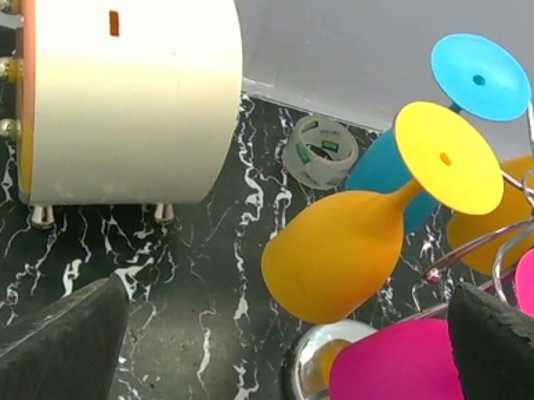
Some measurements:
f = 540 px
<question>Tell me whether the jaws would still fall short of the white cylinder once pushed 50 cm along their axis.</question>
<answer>Nope.</answer>
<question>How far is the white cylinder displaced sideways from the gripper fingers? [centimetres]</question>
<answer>That's 12.5 cm left.</answer>
